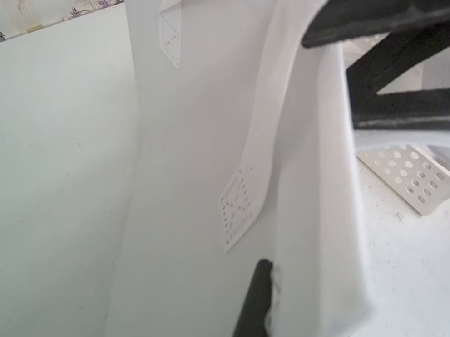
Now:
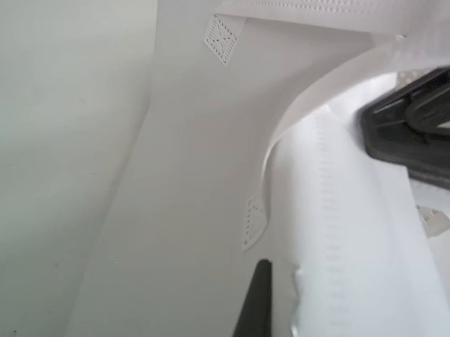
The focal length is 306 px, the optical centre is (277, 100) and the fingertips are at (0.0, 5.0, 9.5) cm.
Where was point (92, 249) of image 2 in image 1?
[112, 285]
